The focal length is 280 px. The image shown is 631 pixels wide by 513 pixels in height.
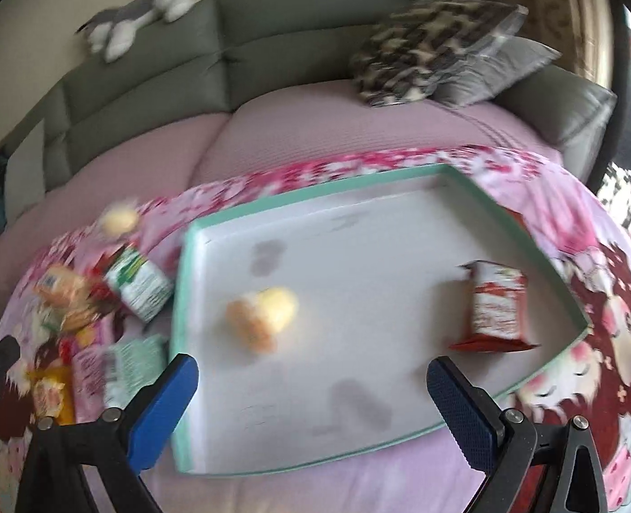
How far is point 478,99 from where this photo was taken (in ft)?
1.489

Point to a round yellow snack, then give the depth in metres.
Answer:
(119, 221), 0.305 metres

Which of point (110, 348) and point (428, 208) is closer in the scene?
point (110, 348)

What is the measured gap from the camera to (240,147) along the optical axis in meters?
0.460

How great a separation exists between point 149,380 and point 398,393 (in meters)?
0.167

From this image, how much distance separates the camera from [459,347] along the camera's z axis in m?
0.149

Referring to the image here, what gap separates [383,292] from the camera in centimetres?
20.7

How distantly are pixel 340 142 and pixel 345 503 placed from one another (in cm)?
43.3

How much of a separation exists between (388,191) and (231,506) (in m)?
0.314

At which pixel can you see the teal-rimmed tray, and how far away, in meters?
[182,273], 0.213 meters

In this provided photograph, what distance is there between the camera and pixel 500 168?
31.1cm

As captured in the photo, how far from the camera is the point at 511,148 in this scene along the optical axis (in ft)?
1.311

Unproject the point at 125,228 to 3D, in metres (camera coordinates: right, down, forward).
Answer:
(-0.257, -0.043, 0.310)

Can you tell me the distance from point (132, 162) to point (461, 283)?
0.744 m

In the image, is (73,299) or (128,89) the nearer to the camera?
(73,299)

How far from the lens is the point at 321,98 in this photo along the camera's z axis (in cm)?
55.3

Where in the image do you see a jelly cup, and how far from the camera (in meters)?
(263, 318), 0.162 meters

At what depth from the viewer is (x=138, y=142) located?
2.280ft

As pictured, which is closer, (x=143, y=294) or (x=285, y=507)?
(x=285, y=507)

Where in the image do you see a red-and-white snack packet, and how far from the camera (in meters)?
(496,307), 0.154 meters

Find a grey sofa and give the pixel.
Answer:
(306, 26)

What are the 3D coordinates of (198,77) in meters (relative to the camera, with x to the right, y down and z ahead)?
(-0.396, -0.629, 0.748)
